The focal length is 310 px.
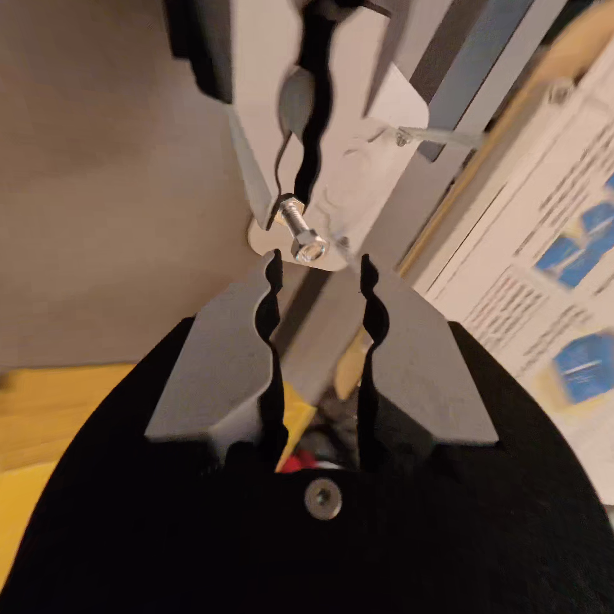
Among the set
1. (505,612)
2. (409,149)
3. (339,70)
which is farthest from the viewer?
(409,149)

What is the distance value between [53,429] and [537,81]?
406mm

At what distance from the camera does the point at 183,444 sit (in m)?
0.065

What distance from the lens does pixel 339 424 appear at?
9.190 feet

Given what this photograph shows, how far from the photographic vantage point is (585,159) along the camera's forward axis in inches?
7.12

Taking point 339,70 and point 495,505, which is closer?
point 495,505

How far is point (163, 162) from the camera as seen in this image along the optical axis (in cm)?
23.9

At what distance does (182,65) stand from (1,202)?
149mm

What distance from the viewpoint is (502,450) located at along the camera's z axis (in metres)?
0.061

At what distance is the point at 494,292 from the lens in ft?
0.719

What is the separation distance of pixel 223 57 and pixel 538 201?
204mm

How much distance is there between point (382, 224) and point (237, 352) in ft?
1.260

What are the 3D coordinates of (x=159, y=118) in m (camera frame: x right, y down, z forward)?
(-0.105, -0.138, 0.220)

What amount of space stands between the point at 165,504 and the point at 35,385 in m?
0.301

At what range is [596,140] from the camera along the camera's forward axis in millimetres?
176

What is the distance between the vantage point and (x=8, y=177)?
20.1cm

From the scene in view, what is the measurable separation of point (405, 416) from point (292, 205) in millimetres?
123

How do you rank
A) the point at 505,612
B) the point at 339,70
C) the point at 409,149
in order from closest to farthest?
the point at 505,612 → the point at 339,70 → the point at 409,149

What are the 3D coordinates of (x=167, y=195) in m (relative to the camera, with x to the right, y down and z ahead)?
(-0.113, -0.094, 0.256)

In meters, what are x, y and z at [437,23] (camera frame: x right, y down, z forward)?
(0.131, -0.283, 0.280)

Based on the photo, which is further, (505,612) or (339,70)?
(339,70)

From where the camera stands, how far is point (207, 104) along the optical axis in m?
0.228
